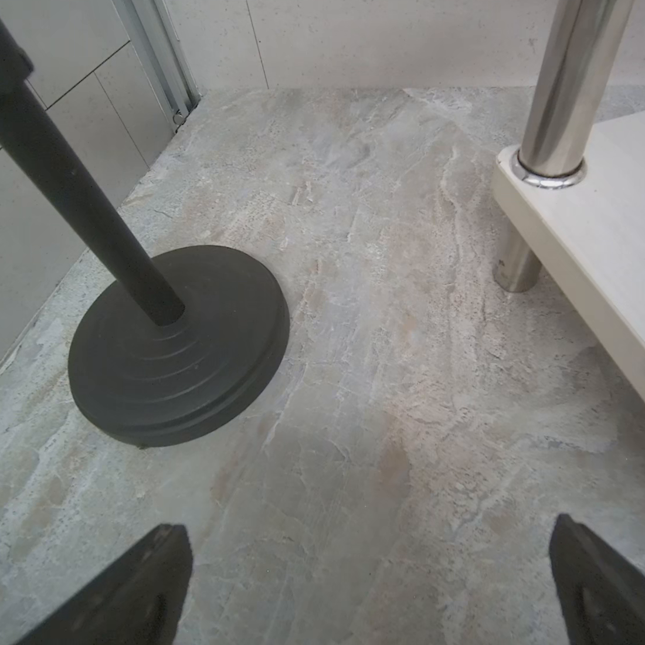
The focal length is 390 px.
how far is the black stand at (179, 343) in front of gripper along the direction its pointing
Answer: 10.0 cm
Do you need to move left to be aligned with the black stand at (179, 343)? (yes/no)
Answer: yes
